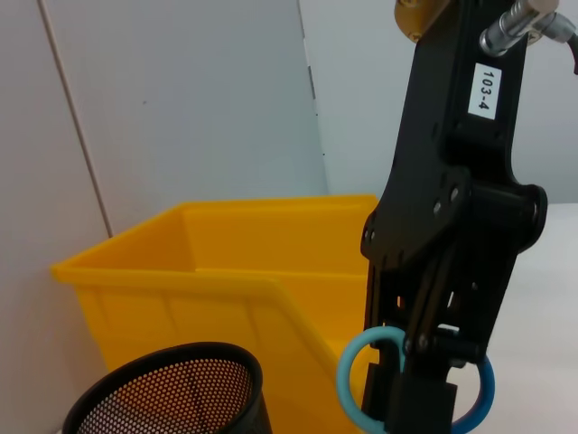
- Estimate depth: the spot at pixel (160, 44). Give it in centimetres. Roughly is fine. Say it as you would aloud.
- Fifty-one centimetres.
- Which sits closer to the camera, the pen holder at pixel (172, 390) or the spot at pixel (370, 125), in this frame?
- The pen holder at pixel (172, 390).
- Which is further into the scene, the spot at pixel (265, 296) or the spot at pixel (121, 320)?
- The spot at pixel (121, 320).
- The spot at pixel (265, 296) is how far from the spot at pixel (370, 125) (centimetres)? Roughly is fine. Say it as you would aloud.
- Fifty-two centimetres.
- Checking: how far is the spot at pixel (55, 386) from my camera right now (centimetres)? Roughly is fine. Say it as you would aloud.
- Forty-one centimetres.
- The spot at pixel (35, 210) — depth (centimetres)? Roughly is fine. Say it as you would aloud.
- Thirty-nine centimetres.
